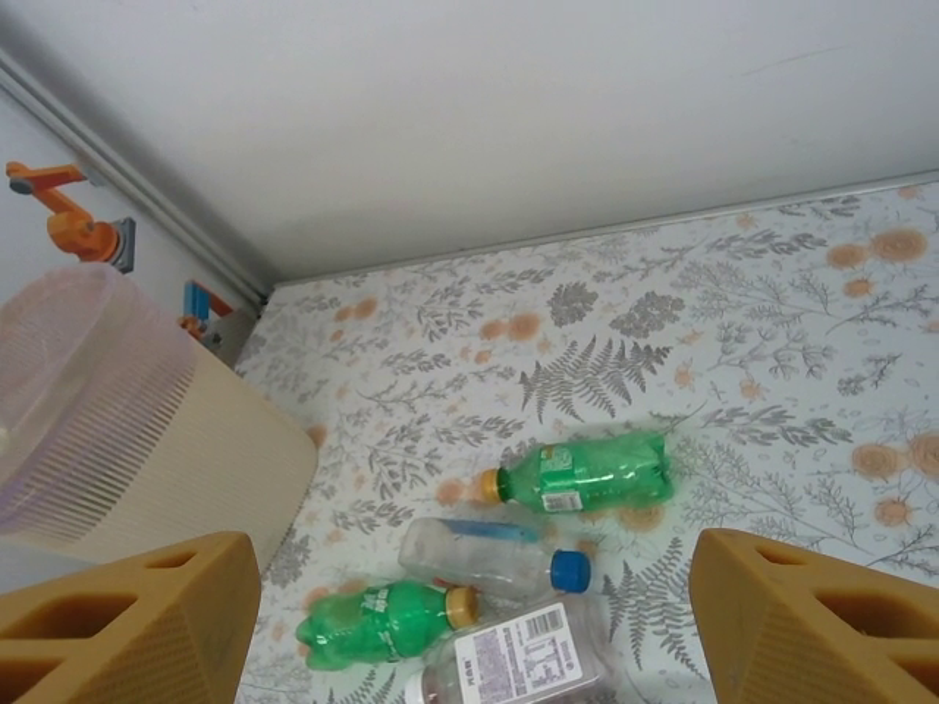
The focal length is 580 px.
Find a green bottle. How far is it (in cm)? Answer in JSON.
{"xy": [383, 624], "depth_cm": 46.3}
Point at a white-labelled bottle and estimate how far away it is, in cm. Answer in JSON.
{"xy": [496, 558], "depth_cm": 46.3}
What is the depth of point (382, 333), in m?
0.771
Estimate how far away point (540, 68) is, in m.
0.584
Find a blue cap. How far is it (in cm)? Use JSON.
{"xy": [568, 563], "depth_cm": 43.9}
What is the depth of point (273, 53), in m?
0.648
